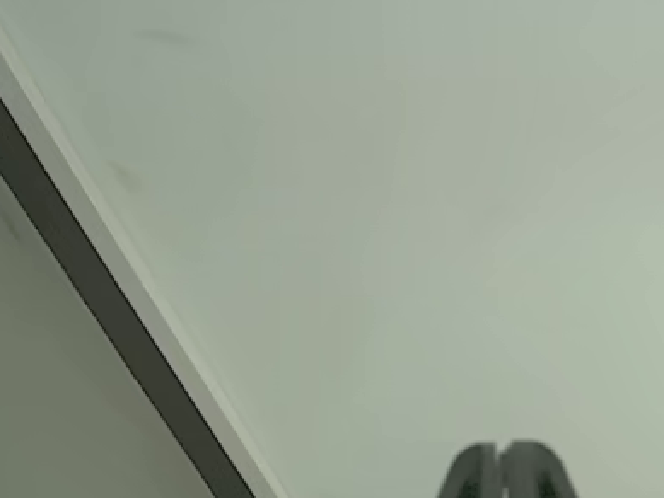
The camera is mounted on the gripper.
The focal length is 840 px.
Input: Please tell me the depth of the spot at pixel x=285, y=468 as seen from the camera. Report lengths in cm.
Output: 81.3 centimeters or so.
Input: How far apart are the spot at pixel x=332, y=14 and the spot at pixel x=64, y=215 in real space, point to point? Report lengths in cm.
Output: It comes to 29.1 centimeters.
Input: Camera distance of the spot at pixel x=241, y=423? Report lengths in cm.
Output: Somewhere near 80.5 centimeters.
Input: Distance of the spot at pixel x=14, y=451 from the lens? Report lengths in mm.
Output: Estimated at 671 millimeters.
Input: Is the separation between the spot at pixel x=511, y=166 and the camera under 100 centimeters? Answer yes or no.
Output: yes
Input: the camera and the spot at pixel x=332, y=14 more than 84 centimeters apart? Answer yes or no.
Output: no
